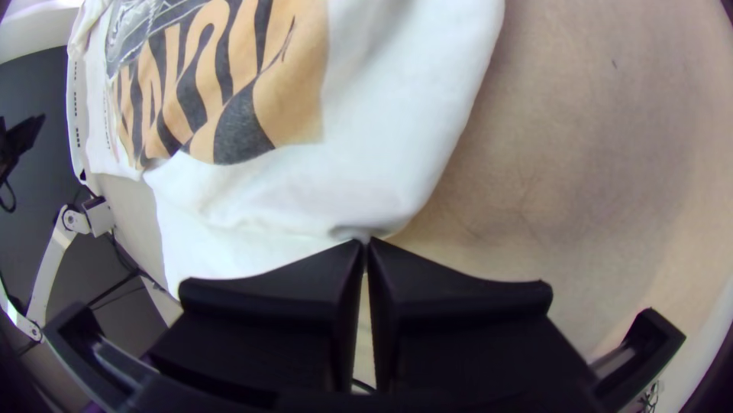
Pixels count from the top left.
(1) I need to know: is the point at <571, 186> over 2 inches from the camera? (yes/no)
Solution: yes
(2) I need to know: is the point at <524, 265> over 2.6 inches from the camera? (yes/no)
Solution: yes
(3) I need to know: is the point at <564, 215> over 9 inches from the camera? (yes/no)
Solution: no
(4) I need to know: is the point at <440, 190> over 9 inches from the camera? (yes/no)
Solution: no
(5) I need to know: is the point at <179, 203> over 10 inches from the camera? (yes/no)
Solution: no
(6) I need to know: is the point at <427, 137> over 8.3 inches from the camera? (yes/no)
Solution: no
